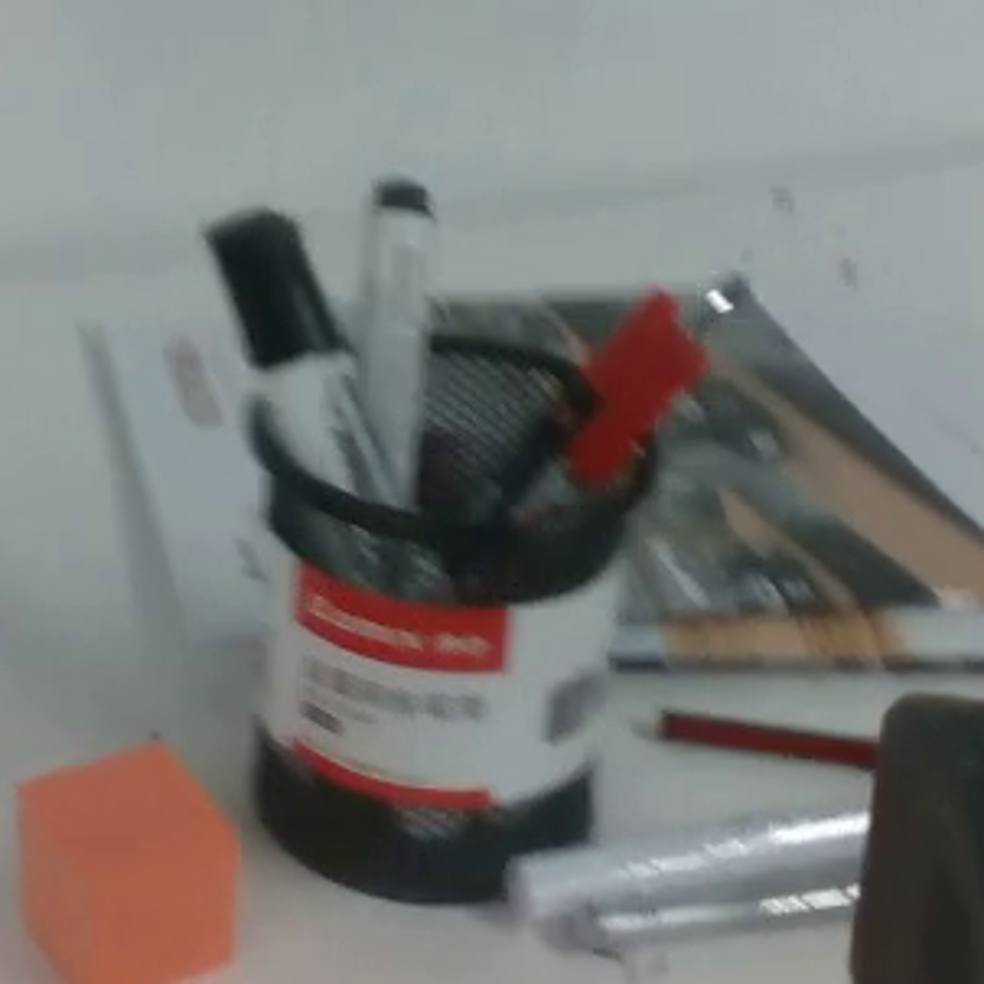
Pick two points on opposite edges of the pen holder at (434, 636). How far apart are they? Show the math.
Real size ≈ 13.3 cm
Opposite edges: (452, 337), (452, 900)
Apparent size = 900 - 337 = 563 px
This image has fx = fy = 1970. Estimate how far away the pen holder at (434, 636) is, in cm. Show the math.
Distance = focal length × real size / apparent size = 1970 × 13.3 / 563 = 46.5 cm
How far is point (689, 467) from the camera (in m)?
0.65
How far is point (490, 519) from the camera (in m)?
0.42
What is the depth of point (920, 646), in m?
0.56
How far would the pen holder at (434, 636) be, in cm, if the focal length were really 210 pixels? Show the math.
Distance = focal length × real size / apparent size = 210 × 13.3 / 563 = 5.0 cm
